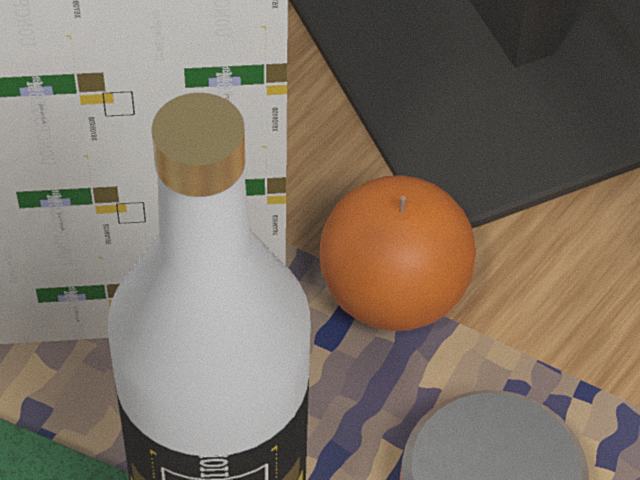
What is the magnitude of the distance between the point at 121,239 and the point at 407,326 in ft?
0.481

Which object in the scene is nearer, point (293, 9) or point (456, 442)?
point (456, 442)

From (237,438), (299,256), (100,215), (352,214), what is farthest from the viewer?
(299,256)

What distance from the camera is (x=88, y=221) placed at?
79.3 centimetres

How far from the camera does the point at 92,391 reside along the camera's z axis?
857 mm

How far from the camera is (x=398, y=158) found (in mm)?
931

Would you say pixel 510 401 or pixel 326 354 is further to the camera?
pixel 326 354

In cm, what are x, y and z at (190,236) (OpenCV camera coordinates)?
(-4.3, -0.1, 59.2)

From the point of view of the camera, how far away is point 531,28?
947mm

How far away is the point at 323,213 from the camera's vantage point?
0.922 metres

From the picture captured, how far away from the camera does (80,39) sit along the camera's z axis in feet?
2.277

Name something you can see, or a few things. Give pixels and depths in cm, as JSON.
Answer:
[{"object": "bottle", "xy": [209, 319], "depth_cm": 62.0}]

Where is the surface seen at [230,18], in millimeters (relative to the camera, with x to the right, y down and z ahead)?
(-35, -87, 691)

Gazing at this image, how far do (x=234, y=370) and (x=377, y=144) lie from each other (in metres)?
0.330

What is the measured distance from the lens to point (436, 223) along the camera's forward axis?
83.6cm

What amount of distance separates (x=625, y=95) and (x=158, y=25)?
35.3 centimetres

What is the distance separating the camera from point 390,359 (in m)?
0.871

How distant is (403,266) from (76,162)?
0.166 m
